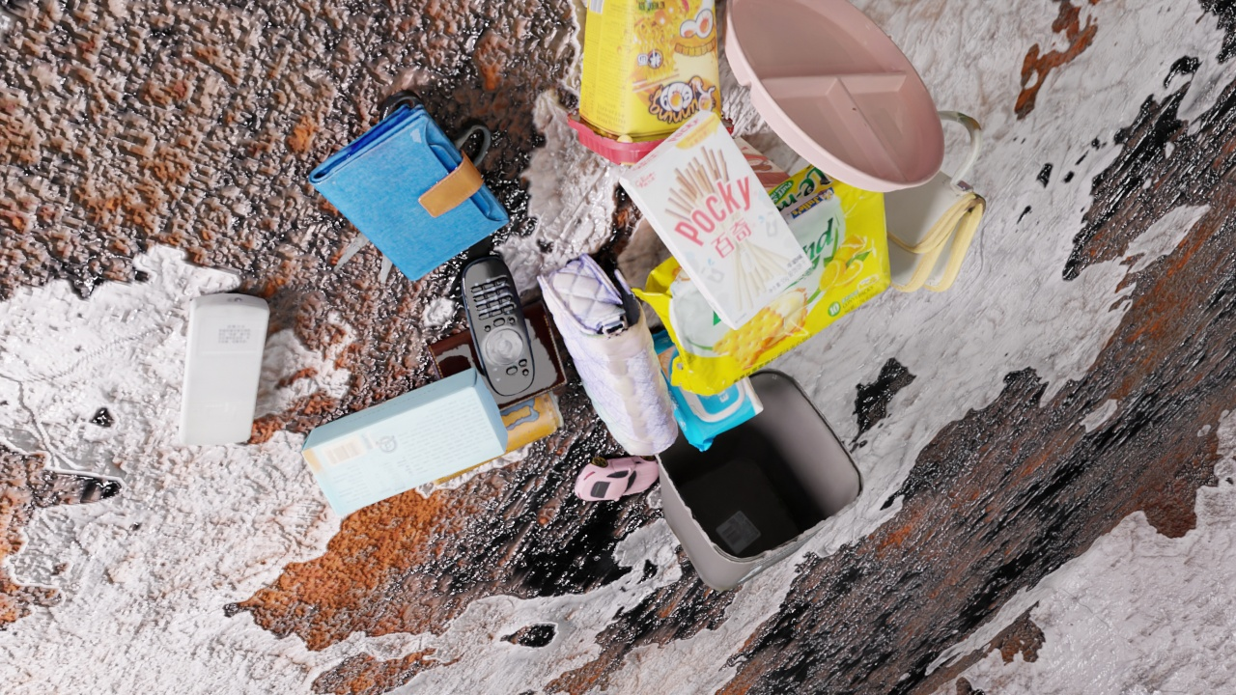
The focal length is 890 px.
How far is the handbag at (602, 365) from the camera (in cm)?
86.7
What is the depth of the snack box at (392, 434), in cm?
82.6
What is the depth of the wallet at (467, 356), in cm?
86.6
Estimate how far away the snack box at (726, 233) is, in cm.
69.4
